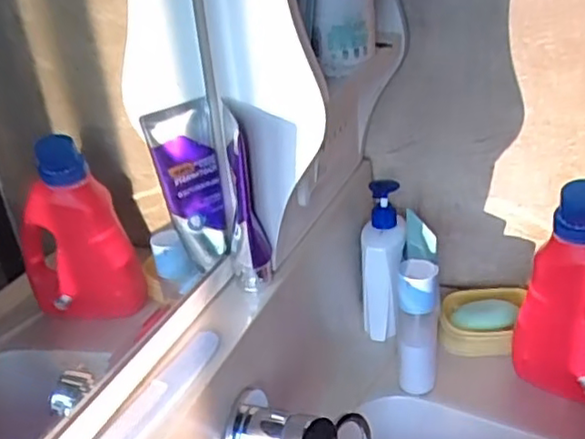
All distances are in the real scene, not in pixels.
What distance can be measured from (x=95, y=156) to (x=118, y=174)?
0.119 ft

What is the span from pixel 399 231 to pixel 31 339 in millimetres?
489

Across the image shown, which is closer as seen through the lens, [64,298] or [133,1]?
[133,1]

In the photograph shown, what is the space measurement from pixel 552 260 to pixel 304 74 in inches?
12.28

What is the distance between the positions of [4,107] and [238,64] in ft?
1.736

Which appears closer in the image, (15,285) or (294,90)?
(294,90)

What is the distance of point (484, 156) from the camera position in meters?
0.765

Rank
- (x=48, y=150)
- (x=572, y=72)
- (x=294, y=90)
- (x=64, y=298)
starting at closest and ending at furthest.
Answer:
(x=294, y=90), (x=572, y=72), (x=48, y=150), (x=64, y=298)

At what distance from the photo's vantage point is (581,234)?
1.953ft

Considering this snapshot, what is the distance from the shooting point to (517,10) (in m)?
0.662

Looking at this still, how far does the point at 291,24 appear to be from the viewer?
1.662 ft

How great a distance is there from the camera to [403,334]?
0.691m

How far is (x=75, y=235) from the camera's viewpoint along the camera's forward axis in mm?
817

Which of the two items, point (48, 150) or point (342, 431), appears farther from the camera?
point (48, 150)

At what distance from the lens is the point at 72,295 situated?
85.4 cm

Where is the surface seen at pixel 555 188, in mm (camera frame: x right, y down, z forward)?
(305, -36, 750)

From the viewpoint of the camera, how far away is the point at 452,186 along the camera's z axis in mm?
797

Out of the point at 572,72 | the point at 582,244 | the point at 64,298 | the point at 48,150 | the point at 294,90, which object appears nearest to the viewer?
the point at 294,90

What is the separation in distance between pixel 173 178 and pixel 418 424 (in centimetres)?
39.2

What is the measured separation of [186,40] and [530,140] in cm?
40.2

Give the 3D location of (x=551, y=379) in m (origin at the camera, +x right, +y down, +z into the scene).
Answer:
(0.283, 0.173, 0.685)

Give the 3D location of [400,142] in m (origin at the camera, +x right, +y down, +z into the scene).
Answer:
(0.128, -0.090, 0.785)

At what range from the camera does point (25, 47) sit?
2.902 ft
